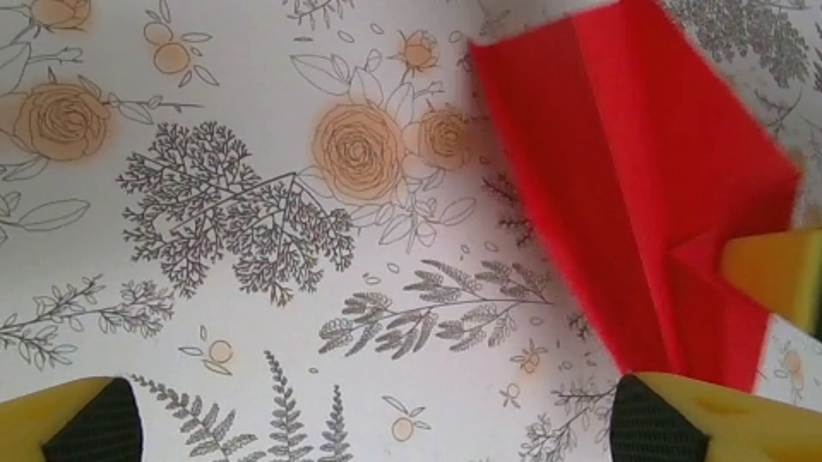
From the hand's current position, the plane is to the right.
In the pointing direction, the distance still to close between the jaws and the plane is 141 millimetres.
